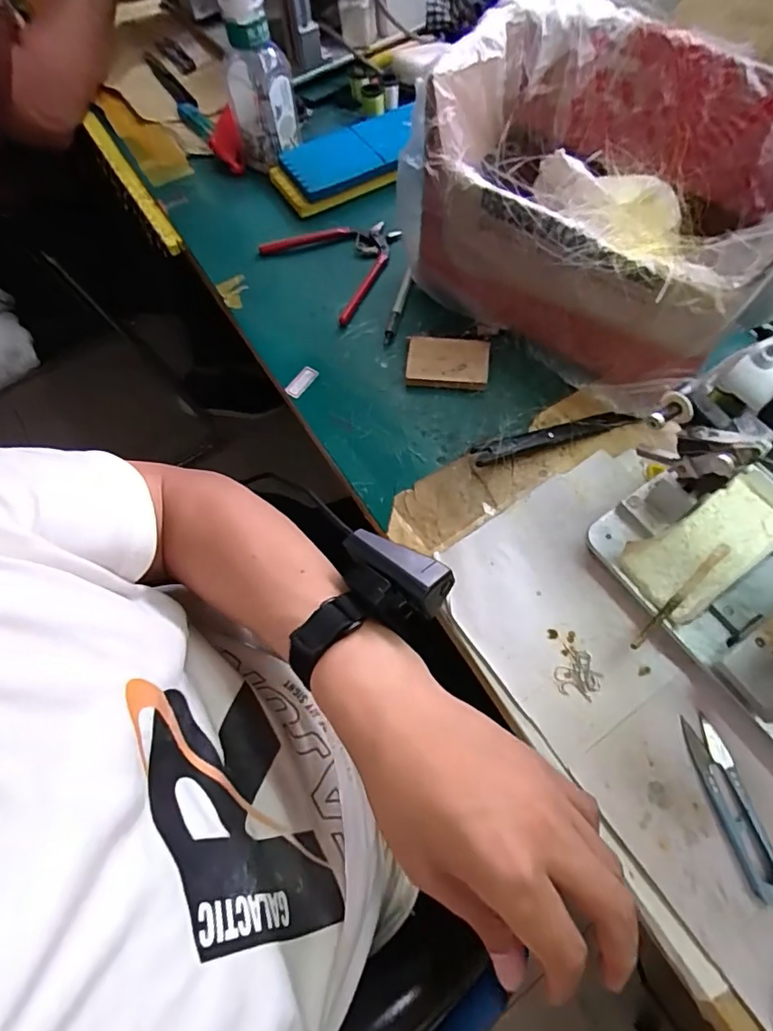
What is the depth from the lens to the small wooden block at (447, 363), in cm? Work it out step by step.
Edges: (405, 360), (489, 365)
True size across the line of sight: about 7.6 cm
Size in pixels = sqrt((489 - 405)^2 + (365 - 360)^2) = 84 px
Focal length: about 510 px
Distance from the camera = focal length * true size / size in pixels = 510 * 7.6 / 84 = 46.1 cm
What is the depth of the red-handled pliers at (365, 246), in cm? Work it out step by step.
Edges: (259, 244), (348, 325)
True size across the line of sight: about 12.3 cm
Size in pixels = sqrt((348 - 259)^2 + (325 - 244)^2) = 120 px
Distance from the camera = focal length * true size / size in pixels = 510 * 12.3 / 120 = 52.3 cm
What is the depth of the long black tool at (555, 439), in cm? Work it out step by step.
Edges: (473, 459), (633, 416)
True size across the line of sight: about 13.9 cm
Size in pixels = sqrt((633 - 473)^2 + (459 - 416)^2) = 166 px
Distance from the camera = focal length * true size / size in pixels = 510 * 13.9 / 166 = 42.7 cm
